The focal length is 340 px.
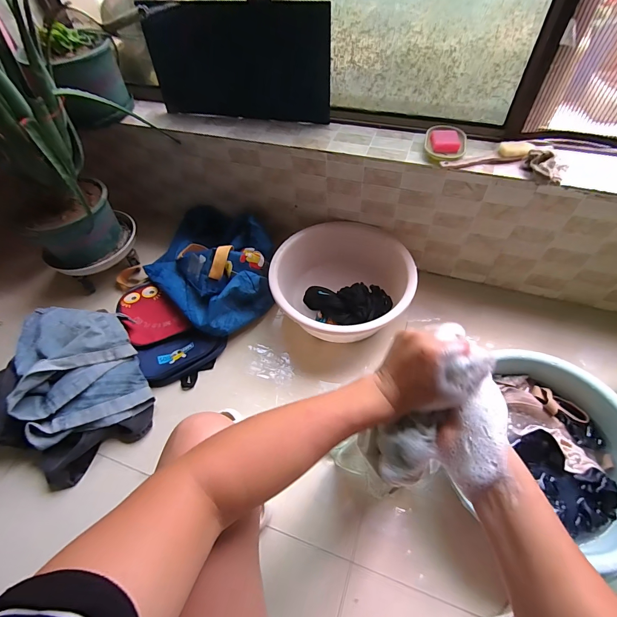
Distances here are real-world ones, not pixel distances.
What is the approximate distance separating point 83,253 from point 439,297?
1.095m

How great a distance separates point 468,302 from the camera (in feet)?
3.484

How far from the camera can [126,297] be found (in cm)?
101.4

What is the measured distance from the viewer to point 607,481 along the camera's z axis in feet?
2.053

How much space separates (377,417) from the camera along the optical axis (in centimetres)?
33.7

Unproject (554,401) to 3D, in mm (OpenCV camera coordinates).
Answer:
(517, 196, 708)

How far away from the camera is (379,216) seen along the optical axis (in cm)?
95.9

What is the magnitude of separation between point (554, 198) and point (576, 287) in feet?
1.019

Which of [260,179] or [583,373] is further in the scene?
[260,179]

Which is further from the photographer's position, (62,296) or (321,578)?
(62,296)

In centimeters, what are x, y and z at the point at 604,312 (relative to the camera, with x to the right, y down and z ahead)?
(88.0, 1.2, 100.2)

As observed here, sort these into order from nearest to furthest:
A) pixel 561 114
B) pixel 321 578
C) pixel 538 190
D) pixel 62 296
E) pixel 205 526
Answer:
pixel 205 526 → pixel 321 578 → pixel 538 190 → pixel 62 296 → pixel 561 114

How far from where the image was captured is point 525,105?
772 mm

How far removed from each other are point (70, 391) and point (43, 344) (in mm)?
164

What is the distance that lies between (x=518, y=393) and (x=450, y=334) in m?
0.531

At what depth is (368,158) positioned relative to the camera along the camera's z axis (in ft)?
2.823

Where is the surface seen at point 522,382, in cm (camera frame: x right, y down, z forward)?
(47.6, 16.6, 75.0)

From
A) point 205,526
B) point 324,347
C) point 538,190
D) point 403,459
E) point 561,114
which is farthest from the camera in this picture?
point 561,114

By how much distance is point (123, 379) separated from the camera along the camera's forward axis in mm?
824

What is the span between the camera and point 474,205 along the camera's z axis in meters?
0.845

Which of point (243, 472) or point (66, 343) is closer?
point (243, 472)

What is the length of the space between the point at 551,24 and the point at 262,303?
0.874 m

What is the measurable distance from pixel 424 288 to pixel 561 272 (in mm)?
354
